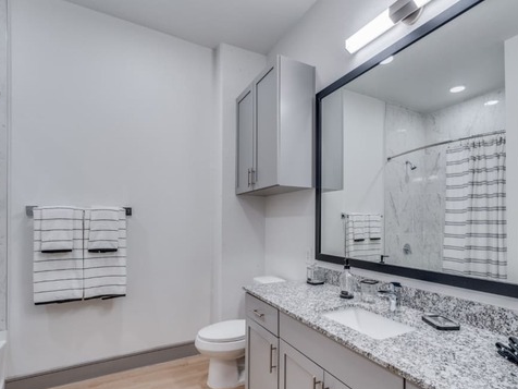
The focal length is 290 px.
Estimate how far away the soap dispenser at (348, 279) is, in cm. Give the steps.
Edge pixels: (347, 259), (347, 298)
Real size ≈ 22.8 cm
Apparent size = 298 − 259 = 39 px
Depth = focal length × real size / apparent size = 290 × 22.8 / 39 = 169.5 cm
